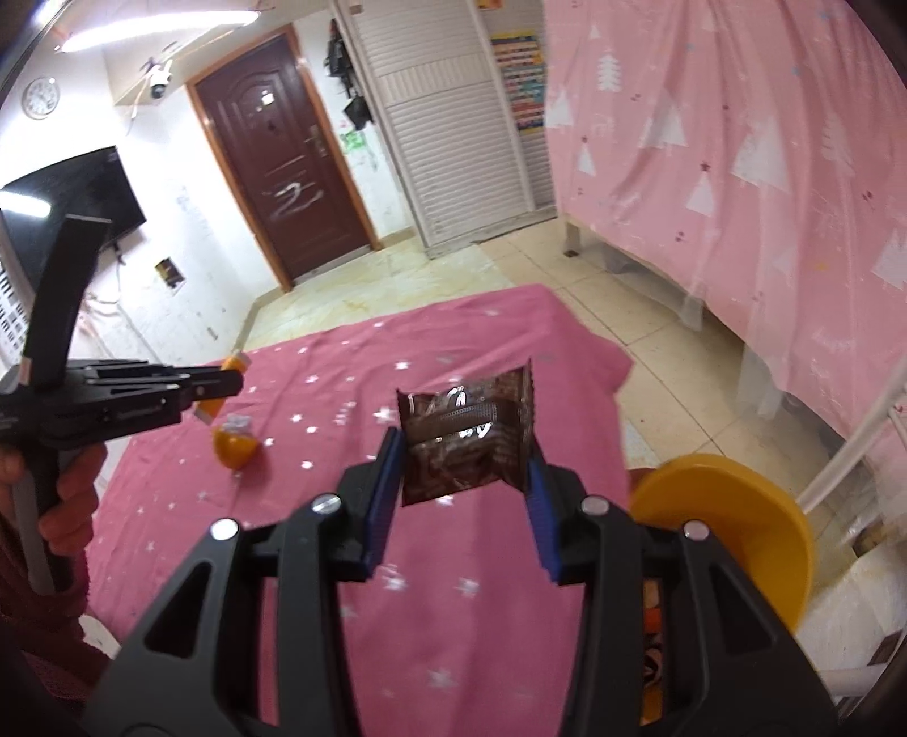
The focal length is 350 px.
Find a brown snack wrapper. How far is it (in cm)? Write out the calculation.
Location: (470, 433)
Edges: (461, 385), (472, 487)
Size in the image = √((472 - 461)² + (487 - 385)²) = 103 px
True size ≈ 3.8 cm
Distance from the camera = focal length · true size / size in the image = 350 · 3.8 / 103 = 12.9 cm
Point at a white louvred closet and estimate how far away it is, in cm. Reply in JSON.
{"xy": [426, 67], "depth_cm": 146.9}
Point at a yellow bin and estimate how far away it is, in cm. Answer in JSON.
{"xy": [666, 492], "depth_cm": 26.6}
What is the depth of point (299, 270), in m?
2.64
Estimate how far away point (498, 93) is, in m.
1.66
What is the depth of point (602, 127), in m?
1.07
